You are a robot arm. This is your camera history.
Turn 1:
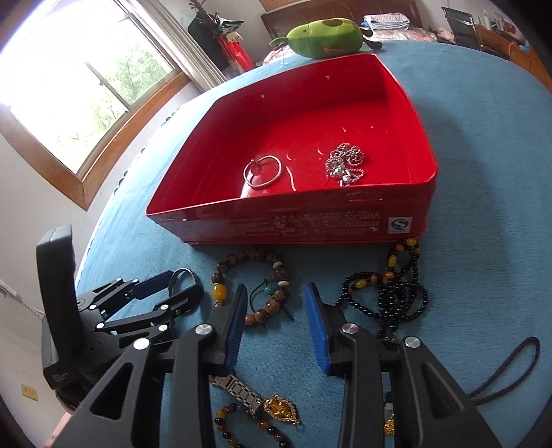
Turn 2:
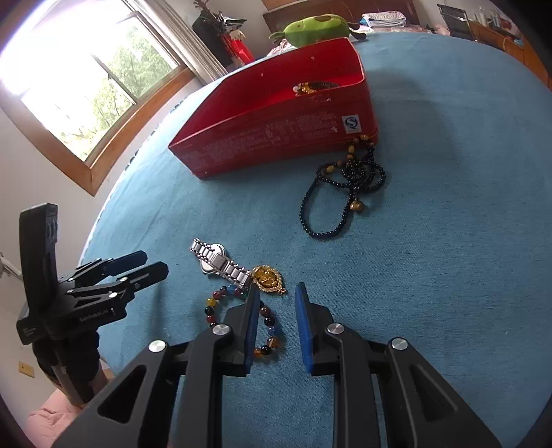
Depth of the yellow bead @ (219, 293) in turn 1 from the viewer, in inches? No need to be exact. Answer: I'd estimate 7 in.
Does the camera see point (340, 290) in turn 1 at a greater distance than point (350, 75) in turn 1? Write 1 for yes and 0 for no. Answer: 0
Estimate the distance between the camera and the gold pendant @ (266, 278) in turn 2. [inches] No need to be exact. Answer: Around 6 in.
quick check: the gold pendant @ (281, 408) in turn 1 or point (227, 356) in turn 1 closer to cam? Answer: Going with point (227, 356) in turn 1.
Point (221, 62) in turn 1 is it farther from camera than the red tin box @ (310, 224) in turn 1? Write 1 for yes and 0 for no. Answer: 1
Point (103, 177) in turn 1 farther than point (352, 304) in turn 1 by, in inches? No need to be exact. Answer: 35 in more distance.
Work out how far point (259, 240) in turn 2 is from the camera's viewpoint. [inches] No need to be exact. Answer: Estimated at 7 in.
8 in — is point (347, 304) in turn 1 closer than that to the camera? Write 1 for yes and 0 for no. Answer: 1
